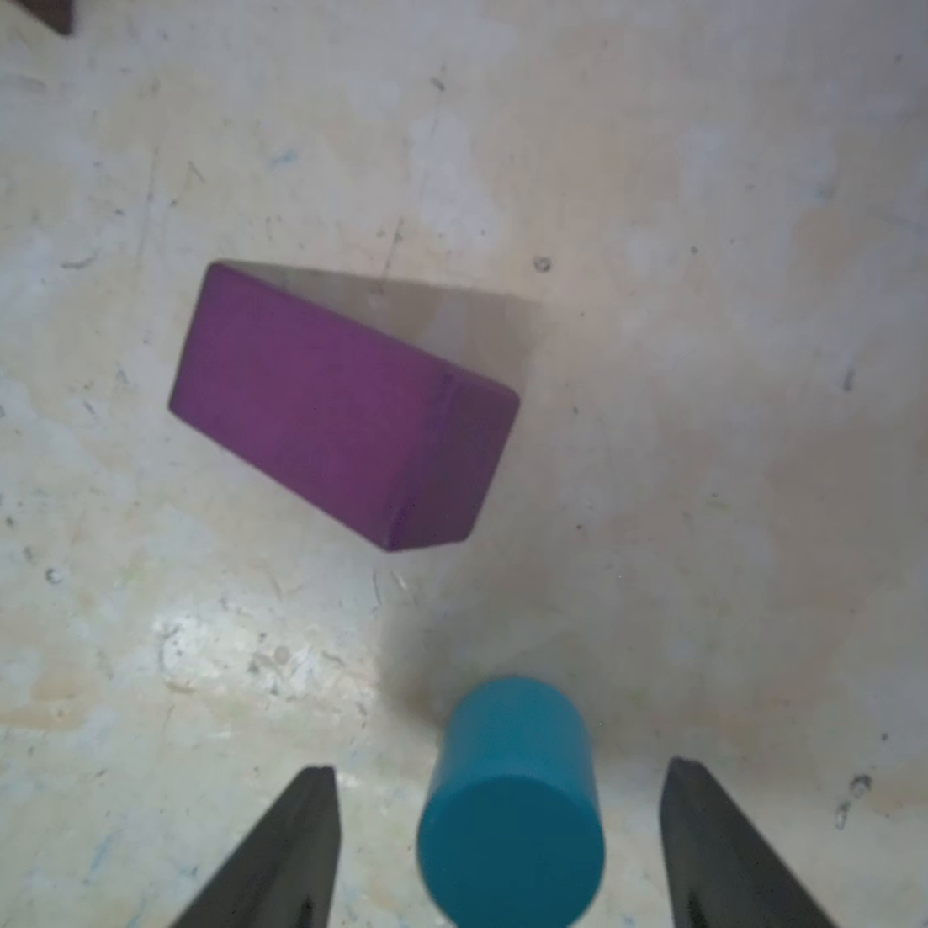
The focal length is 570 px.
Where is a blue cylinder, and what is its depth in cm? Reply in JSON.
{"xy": [508, 835], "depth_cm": 8.7}
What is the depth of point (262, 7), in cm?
10.3
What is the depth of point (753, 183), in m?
0.102
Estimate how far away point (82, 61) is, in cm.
10.6
